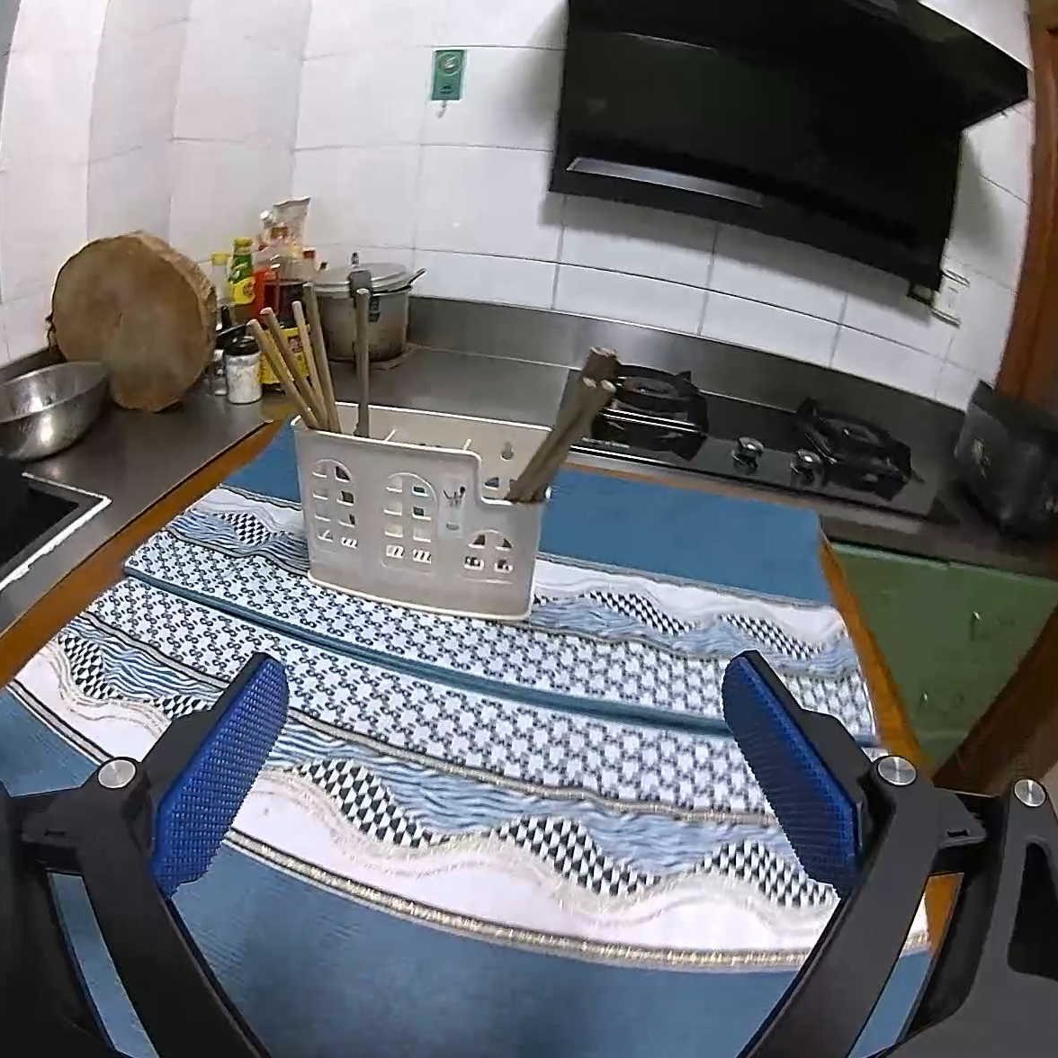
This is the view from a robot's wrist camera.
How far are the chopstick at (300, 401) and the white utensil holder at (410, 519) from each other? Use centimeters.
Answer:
12cm
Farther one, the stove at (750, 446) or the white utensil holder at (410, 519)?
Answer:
the stove
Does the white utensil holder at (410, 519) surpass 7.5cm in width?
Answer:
yes
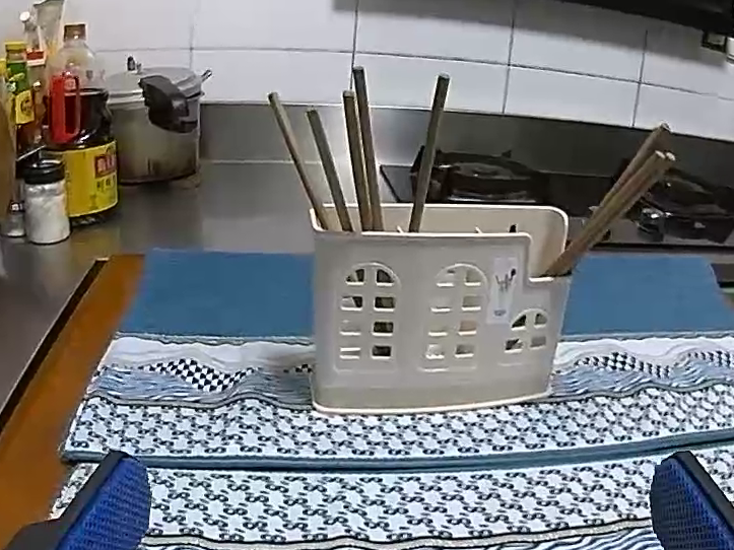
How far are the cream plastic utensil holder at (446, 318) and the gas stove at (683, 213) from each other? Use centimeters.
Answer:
85cm
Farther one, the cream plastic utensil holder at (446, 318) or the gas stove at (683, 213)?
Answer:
the gas stove
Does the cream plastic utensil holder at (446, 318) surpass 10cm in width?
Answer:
yes
